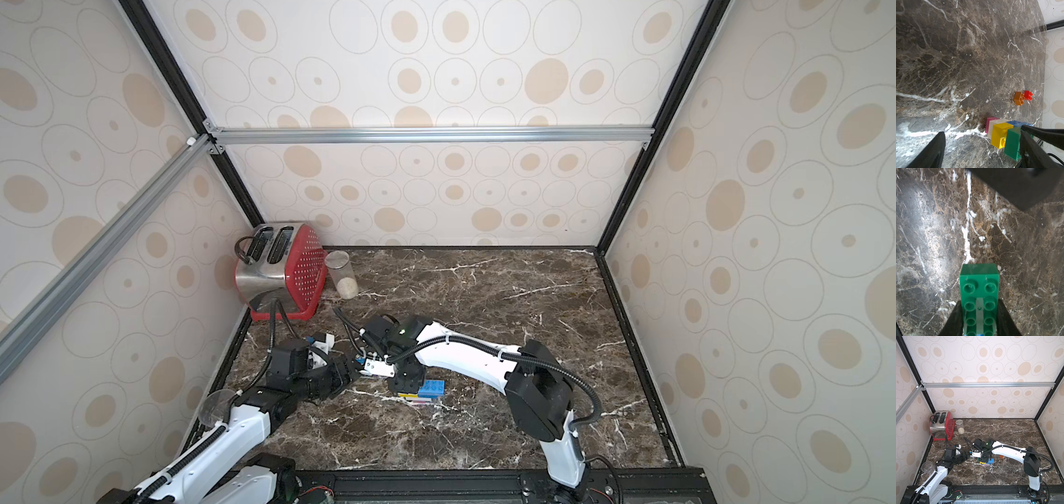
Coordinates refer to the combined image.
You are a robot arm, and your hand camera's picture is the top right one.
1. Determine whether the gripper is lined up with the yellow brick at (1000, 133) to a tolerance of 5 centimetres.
No.
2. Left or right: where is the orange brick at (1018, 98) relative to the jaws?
right
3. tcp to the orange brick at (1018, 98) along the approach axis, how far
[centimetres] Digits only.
20.8
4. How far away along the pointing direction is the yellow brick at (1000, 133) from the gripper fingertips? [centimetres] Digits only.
5.6
